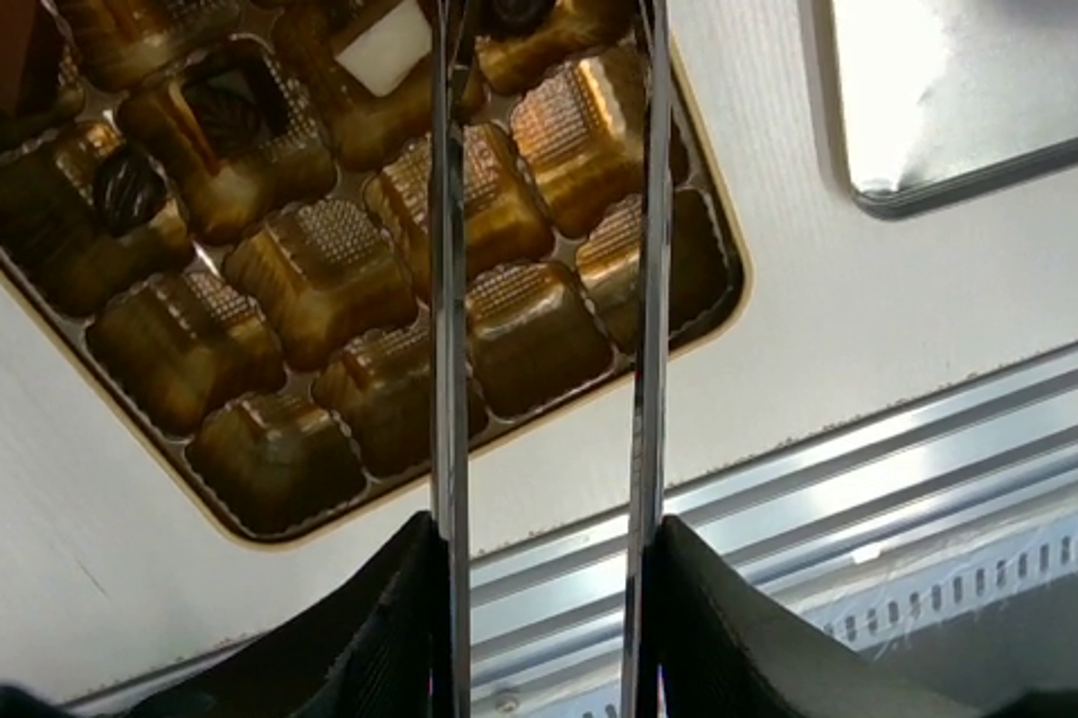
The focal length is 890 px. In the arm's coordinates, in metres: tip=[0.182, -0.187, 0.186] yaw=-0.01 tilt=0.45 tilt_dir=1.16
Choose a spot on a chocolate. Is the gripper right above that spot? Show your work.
Chocolate: at (129, 194)
Spot straight below the gripper: (454, 258)
Error right in the image ≈ -0.091 m
Error up in the image ≈ 0.031 m
Image right, in the arm's axes = (cos(yaw), sin(yaw)) = (cos(-0.01), sin(-0.01)) = (1.000, -0.010)
Image up, in the arm's axes = (-sin(yaw), cos(yaw)) = (0.010, 1.000)
Move = error right * image right + error up * image up = -0.091 * (1.000, -0.010) + 0.031 * (0.010, 1.000) = (-0.091, 0.032) m
Goal = tip + move = (0.182, -0.187) + (-0.091, 0.032) = (0.091, -0.155) m
Length of the move = sqrt((-0.091)^2 + 0.032^2) = 0.096 m
Lined up (within 0.02 m)? 0.096 >= 0.02, so no
